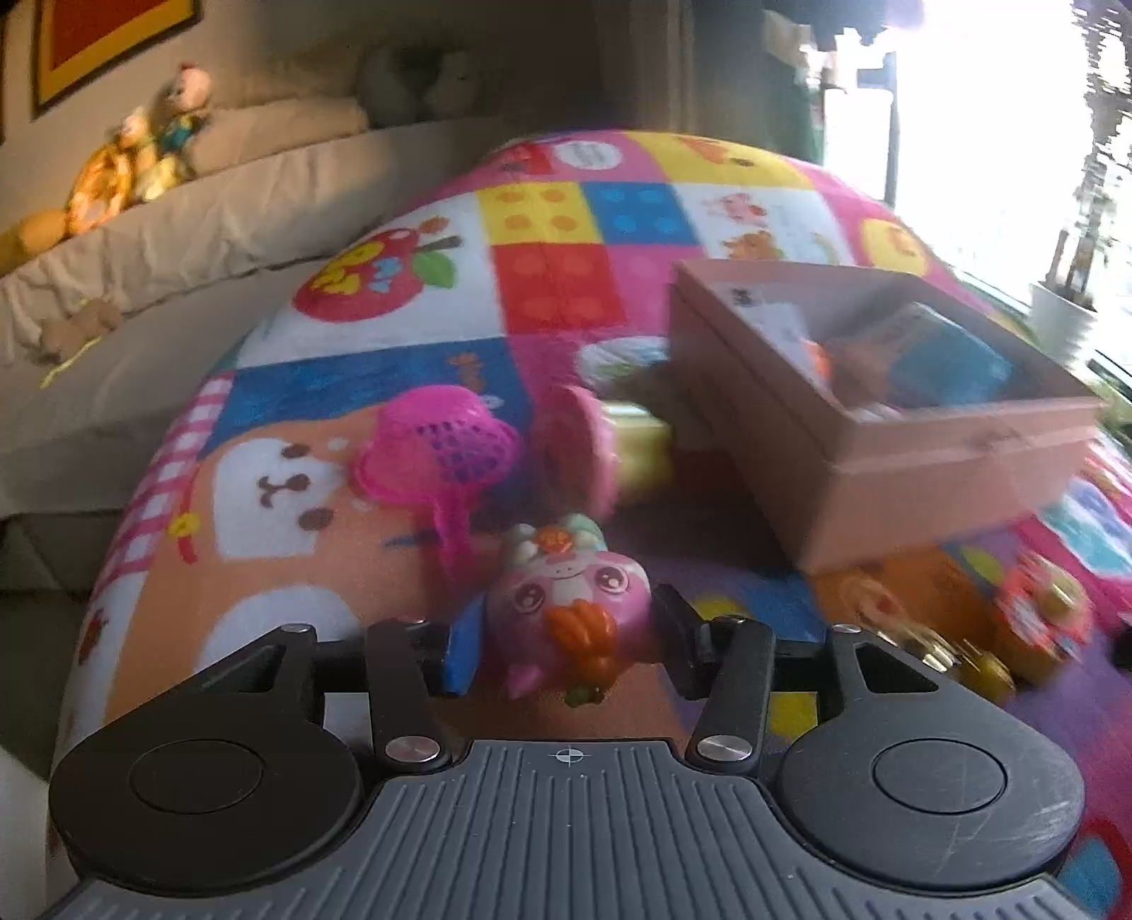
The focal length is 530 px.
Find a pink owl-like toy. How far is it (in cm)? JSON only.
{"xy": [567, 605], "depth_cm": 11.9}
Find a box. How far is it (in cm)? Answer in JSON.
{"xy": [847, 490], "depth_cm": 16.3}
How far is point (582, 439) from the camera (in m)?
0.192
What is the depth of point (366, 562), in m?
0.198
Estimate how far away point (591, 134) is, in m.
0.555
